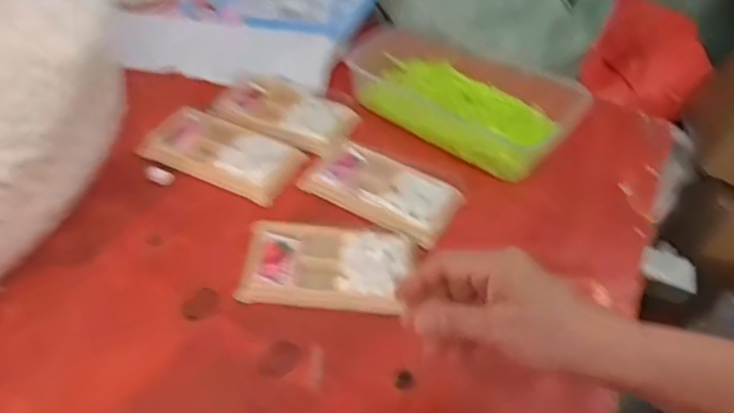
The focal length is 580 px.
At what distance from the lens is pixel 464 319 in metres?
0.337

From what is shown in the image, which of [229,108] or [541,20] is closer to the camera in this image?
[229,108]

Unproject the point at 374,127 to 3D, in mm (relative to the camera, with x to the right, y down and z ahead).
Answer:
(8, -85, 613)

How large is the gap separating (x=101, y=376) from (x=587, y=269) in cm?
40.2

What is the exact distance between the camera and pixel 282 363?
41.4 centimetres

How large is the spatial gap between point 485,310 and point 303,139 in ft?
1.011

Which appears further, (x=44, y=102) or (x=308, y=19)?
(x=308, y=19)

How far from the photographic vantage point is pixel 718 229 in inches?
39.74

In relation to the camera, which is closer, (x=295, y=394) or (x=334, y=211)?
(x=295, y=394)

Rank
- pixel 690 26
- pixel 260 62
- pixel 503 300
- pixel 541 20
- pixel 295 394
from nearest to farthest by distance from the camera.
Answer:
pixel 503 300 < pixel 295 394 < pixel 260 62 < pixel 541 20 < pixel 690 26

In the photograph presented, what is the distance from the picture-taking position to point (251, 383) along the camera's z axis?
0.401 meters

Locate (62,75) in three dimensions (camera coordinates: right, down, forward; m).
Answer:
(-0.227, -0.098, 0.429)

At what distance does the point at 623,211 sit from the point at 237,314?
0.379m

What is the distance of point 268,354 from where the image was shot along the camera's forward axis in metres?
0.417

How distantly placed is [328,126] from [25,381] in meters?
0.345

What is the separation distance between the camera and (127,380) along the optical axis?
0.396m

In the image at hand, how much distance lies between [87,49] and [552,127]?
454mm

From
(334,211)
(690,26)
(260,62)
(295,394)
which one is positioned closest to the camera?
(295,394)

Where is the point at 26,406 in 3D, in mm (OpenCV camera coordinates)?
(-221, 130, 374)

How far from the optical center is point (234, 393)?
395 mm

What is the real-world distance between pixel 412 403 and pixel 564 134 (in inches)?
13.90

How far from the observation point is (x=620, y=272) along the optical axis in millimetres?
508

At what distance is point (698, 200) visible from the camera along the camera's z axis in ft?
3.477
